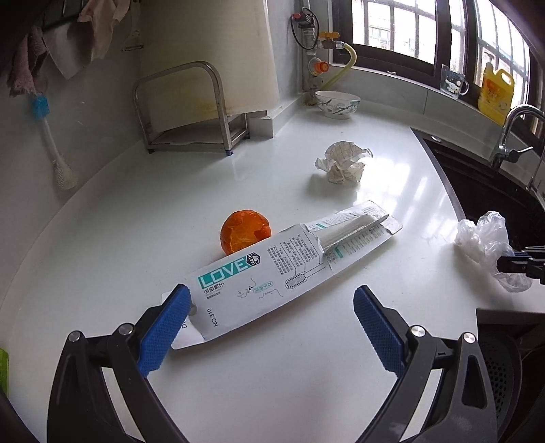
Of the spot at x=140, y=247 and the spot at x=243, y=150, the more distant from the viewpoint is the spot at x=243, y=150.
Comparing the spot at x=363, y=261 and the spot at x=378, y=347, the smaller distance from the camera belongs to the spot at x=378, y=347.
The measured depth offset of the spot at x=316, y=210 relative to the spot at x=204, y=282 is 3.3 in.
